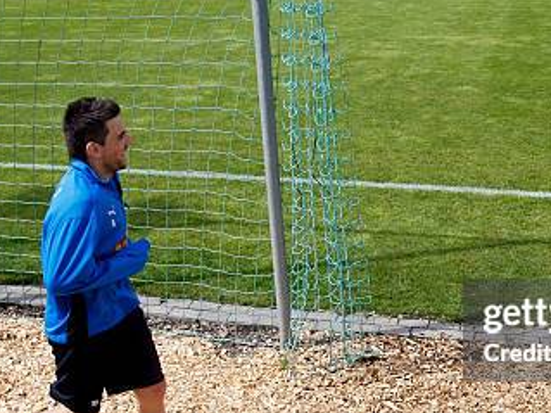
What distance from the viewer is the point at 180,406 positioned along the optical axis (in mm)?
4624

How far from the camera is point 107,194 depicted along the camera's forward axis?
11.0 ft

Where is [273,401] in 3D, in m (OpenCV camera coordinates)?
(-0.01, 1.16, 4.58)

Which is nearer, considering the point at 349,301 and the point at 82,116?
the point at 82,116

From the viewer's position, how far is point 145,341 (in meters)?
3.66

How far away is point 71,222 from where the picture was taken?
3.21 meters

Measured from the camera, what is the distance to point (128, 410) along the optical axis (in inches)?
183

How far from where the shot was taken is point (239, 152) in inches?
359

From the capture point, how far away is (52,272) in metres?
3.28

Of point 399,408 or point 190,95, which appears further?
point 190,95

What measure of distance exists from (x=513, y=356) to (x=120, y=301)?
8.74 feet

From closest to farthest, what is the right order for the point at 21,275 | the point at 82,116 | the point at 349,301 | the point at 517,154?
the point at 82,116 < the point at 349,301 < the point at 21,275 < the point at 517,154

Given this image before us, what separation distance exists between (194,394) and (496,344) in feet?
6.56

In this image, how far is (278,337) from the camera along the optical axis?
5.24 m

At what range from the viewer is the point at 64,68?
13249mm

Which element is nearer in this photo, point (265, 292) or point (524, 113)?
point (265, 292)

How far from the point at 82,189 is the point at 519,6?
59.8ft

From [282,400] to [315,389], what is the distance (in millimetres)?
217

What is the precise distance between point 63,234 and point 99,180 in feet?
0.89

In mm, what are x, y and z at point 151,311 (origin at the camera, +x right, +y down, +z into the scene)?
(-893, 767, 5695)

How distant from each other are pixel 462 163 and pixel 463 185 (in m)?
0.73

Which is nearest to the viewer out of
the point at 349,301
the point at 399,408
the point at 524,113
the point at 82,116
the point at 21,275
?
the point at 82,116

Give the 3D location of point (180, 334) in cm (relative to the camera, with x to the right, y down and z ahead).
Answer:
(-65, 89, 541)
